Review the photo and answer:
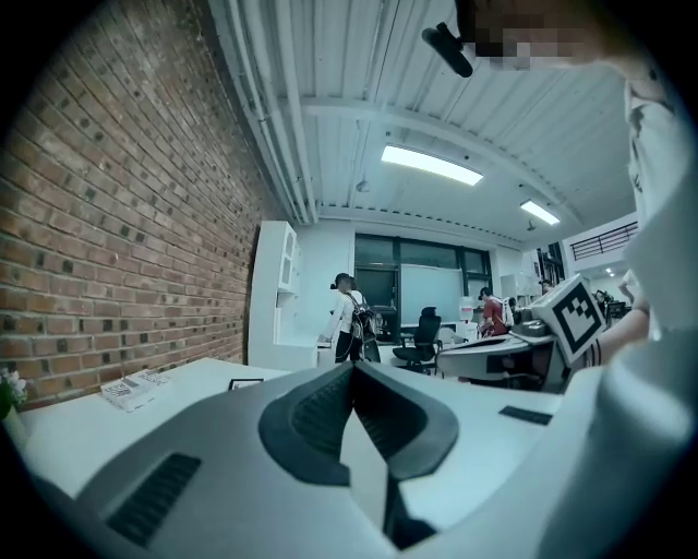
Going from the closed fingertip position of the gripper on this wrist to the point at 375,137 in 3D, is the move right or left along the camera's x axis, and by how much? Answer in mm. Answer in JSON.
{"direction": "right", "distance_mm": 293}

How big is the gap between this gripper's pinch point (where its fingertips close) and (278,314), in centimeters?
152.2

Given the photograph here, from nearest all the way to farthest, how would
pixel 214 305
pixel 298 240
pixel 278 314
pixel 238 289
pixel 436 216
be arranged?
pixel 214 305 < pixel 238 289 < pixel 278 314 < pixel 298 240 < pixel 436 216

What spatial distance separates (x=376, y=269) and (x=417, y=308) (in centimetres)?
120.8

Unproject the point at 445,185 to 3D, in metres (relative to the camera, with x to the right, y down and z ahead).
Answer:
(1.549, -1.550, 2.204)

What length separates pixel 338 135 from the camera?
1517mm

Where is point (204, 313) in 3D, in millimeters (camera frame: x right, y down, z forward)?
(-927, 211, 837)

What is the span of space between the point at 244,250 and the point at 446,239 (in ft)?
13.219

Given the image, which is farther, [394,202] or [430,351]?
[394,202]

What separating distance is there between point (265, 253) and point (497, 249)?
5.443 meters

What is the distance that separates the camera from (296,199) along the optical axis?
2.158 meters

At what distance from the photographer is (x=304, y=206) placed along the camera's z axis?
2365 mm

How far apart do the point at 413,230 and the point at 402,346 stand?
235.5cm

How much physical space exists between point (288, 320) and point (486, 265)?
506.2cm

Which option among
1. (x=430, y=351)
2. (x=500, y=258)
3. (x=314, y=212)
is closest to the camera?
(x=430, y=351)

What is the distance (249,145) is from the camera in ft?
3.512

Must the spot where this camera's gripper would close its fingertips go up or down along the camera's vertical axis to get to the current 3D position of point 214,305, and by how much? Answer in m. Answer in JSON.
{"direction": "down", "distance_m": 0.115}

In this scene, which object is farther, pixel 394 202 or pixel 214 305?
pixel 394 202

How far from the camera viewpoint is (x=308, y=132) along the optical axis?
1450mm

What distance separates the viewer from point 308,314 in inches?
100.95

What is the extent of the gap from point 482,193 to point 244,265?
3.680 metres

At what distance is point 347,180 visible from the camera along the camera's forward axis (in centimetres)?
232.9

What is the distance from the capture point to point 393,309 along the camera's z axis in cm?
328.1

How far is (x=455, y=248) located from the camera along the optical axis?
12.326 ft

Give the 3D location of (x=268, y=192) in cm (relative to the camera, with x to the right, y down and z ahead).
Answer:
(-96.6, -105.9, 171.0)

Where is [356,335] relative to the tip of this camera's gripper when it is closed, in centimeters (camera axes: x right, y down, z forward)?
(7.0, 59.8, 177.5)

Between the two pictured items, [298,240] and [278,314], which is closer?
[278,314]
